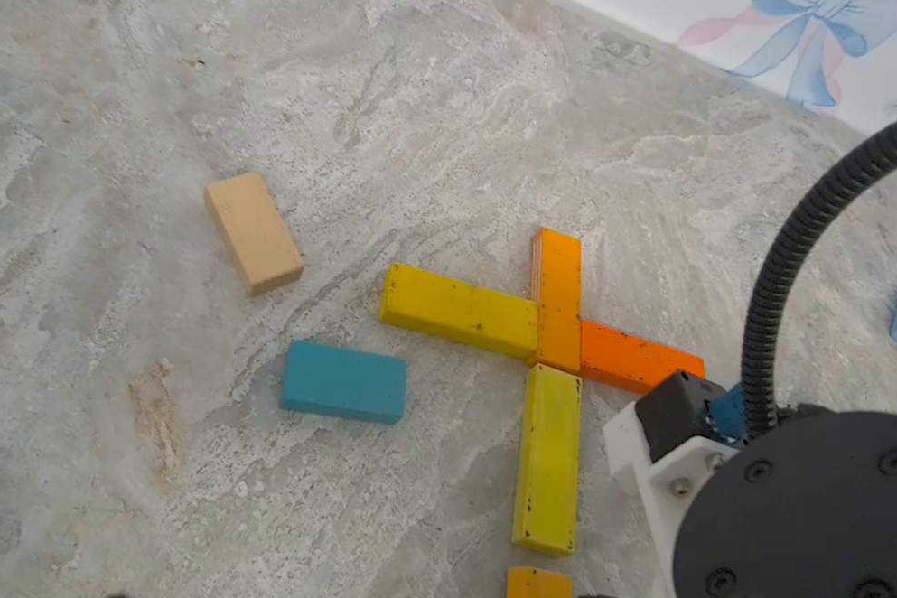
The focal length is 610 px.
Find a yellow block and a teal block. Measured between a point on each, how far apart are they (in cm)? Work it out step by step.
Yellow block: pixel (446, 307), depth ≈ 33.2 cm
Teal block: pixel (344, 383), depth ≈ 29.3 cm
Offset in the image plane ≈ 5.9 cm
Depth offset = 33.2 - 29.3 = 3.9 cm
Distance = √(offset in the image plane² + depth offset²) = √(5.9² + 3.9²) = 7.1 cm
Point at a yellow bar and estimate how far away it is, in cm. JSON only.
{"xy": [537, 593], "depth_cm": 27.8}
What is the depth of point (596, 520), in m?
0.325
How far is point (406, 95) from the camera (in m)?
0.410
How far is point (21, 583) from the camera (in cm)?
23.0
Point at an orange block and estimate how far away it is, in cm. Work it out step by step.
Location: (555, 289)
Edge pixels: (553, 367), (557, 232)
Size in pixels = √((557 - 553)² + (367 - 232)²) = 135 px
Actual size ≈ 8.3 cm
Depth = focal length × actual size / size in pixels = 610 × 8.3 / 135 = 37.5 cm
